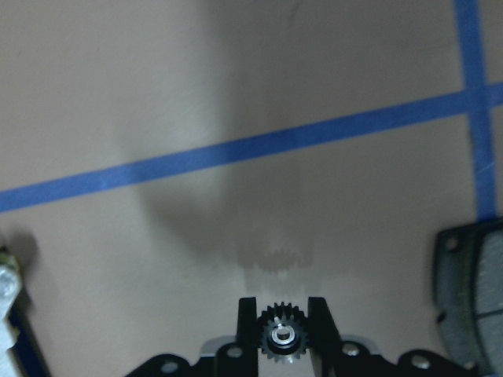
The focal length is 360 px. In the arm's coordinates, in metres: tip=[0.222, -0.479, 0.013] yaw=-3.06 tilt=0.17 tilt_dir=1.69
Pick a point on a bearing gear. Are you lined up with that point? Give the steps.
Bearing gear: at (283, 335)
Spot straight below the gripper: (281, 320)
Offset right in the picture: about -0.001 m
Offset up in the picture: about 0.000 m
Picture right, in the arm's axes = (cos(yaw), sin(yaw)) = (cos(-3.06), sin(-3.06)) = (-0.997, -0.082)
Picture up, in the arm's axes = (-sin(yaw), cos(yaw)) = (0.082, -0.997)
Move = offset right * picture right + offset up * picture up = -0.001 * (-0.997, -0.082) + 0.000 * (0.082, -0.997) = (0.001, 0.000) m
New position = tip + move = (0.222, -0.479) + (0.001, 0.000) = (0.223, -0.479) m
Distance to move = sqrt(0.001^2 + 0.000^2) = 0.001 m
Lined up (within 0.02 m)? 0.001 < 0.02, so yes
